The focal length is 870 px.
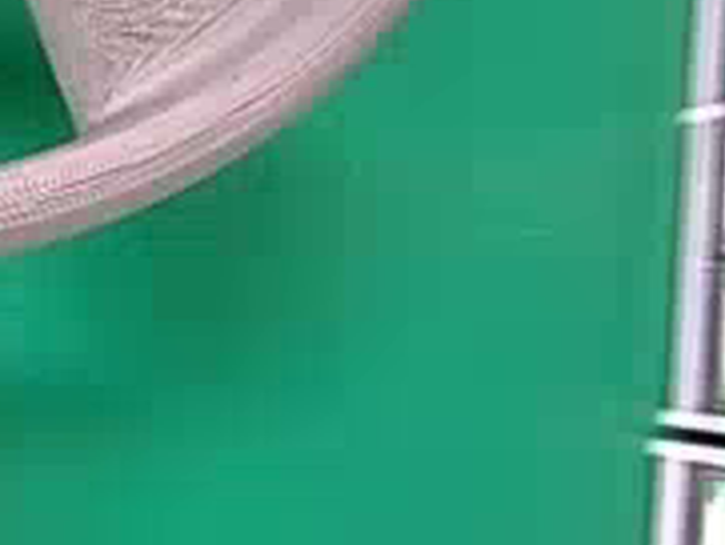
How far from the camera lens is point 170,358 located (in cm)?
30.7

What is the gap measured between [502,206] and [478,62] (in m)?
0.07

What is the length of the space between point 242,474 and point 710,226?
280mm

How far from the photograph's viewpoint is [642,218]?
46.2 centimetres

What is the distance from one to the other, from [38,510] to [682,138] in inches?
14.80

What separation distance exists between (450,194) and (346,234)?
58 mm

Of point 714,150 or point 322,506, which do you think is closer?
point 322,506

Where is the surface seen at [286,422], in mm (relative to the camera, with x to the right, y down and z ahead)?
(-30, 57, 333)

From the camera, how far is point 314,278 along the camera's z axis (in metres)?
0.34

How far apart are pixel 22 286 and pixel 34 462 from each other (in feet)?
0.19

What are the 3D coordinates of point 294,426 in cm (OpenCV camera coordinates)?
(-2.7, 5.9, 33.5)

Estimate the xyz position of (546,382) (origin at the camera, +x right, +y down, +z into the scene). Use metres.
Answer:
(0.082, 0.050, 0.417)

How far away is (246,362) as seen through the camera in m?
0.33

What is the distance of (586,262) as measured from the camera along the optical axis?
43.7 cm

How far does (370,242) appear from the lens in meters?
0.36

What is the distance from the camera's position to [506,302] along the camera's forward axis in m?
0.40

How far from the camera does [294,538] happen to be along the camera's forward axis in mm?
332

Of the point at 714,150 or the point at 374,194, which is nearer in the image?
the point at 374,194

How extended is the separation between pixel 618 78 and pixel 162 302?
0.27 metres

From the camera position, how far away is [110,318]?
29.6 cm

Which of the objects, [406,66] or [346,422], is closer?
[346,422]

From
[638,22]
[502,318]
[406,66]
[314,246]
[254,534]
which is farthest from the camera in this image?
[638,22]

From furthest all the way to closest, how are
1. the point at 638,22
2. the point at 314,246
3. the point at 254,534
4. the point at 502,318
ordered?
1. the point at 638,22
2. the point at 502,318
3. the point at 314,246
4. the point at 254,534
